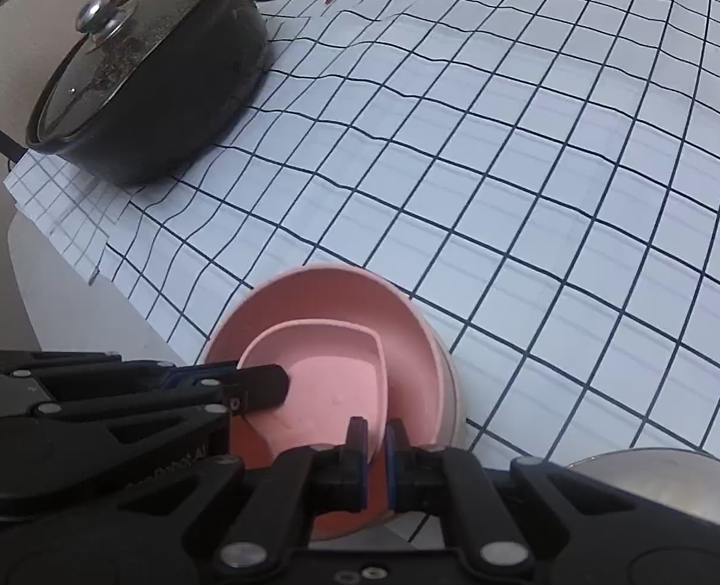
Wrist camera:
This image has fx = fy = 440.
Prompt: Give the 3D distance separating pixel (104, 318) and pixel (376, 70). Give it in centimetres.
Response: About 33.4 centimetres

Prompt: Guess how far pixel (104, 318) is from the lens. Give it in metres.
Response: About 0.371 metres

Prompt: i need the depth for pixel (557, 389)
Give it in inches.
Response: About 8.5 inches

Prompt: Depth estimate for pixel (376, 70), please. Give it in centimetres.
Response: About 34.6 centimetres

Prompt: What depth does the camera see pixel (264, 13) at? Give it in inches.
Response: About 18.6 inches

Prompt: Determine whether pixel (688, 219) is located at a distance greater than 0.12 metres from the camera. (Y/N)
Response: Y

